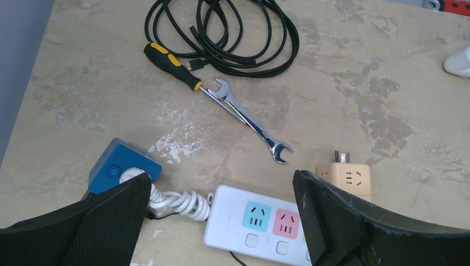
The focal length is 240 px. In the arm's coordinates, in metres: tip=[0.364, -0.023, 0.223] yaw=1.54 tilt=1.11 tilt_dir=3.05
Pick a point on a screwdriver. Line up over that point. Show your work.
Screwdriver: at (159, 55)
Going straight down, the gripper lands at: (215, 188)
Offset right in the image ≈ -0.090 m
Offset up in the image ≈ 0.190 m
Image right, in the arm's axes = (cos(yaw), sin(yaw)) = (cos(1.54), sin(1.54)) = (0.031, 1.000)
Image up, in the arm's axes = (-sin(yaw), cos(yaw)) = (-1.000, 0.031)
Move = offset right × image right + offset up × image up = -0.090 × (0.031, 1.000) + 0.190 × (-1.000, 0.031) = (-0.193, -0.084) m
New position = tip + move = (0.364, -0.023) + (-0.193, -0.084) = (0.171, -0.107) m
Distance to move = √((-0.193)² + (-0.084)²) = 0.210 m
Already lined up (within 0.02 m)? 0.210 ≥ 0.02, so no
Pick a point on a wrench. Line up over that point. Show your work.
Wrench: at (224, 95)
Going straight down, the gripper lands at: (215, 188)
Offset right in the image ≈ 0.010 m
Offset up in the image ≈ 0.142 m
Image right, in the arm's axes = (cos(yaw), sin(yaw)) = (cos(1.54), sin(1.54)) = (0.031, 1.000)
Image up, in the arm's axes = (-sin(yaw), cos(yaw)) = (-1.000, 0.031)
Move = offset right × image right + offset up × image up = 0.010 × (0.031, 1.000) + 0.142 × (-1.000, 0.031) = (-0.142, 0.014) m
New position = tip + move = (0.364, -0.023) + (-0.142, 0.014) = (0.222, -0.009) m
Distance to move = √((-0.142)² + 0.014²) = 0.143 m
Already lined up (within 0.02 m)? 0.143 ≥ 0.02, so no
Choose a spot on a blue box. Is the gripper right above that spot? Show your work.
Blue box: at (123, 157)
Going straight down, the gripper lands at: (215, 188)
Offset right in the image ≈ -0.105 m
Offset up in the image ≈ 0.029 m
Image right, in the arm's axes = (cos(yaw), sin(yaw)) = (cos(1.54), sin(1.54)) = (0.031, 1.000)
Image up, in the arm's axes = (-sin(yaw), cos(yaw)) = (-1.000, 0.031)
Move = offset right × image right + offset up × image up = -0.105 × (0.031, 1.000) + 0.029 × (-1.000, 0.031) = (-0.032, -0.104) m
New position = tip + move = (0.364, -0.023) + (-0.032, -0.104) = (0.332, -0.127) m
Distance to move = √((-0.032)² + (-0.104)²) = 0.109 m
Lined up (within 0.02 m)? 0.109 ≥ 0.02, so no
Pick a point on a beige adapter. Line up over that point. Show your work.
Beige adapter: at (348, 175)
Going straight down, the gripper lands at: (215, 188)
Offset right in the image ≈ 0.175 m
Offset up in the image ≈ 0.015 m
Image right, in the arm's axes = (cos(yaw), sin(yaw)) = (cos(1.54), sin(1.54)) = (0.031, 1.000)
Image up, in the arm's axes = (-sin(yaw), cos(yaw)) = (-1.000, 0.031)
Move = offset right × image right + offset up × image up = 0.175 × (0.031, 1.000) + 0.015 × (-1.000, 0.031) = (-0.010, 0.175) m
New position = tip + move = (0.364, -0.023) + (-0.010, 0.175) = (0.354, 0.152) m
Distance to move = √((-0.010)² + 0.175²) = 0.175 m
Already lined up (within 0.02 m)? 0.175 ≥ 0.02, so no
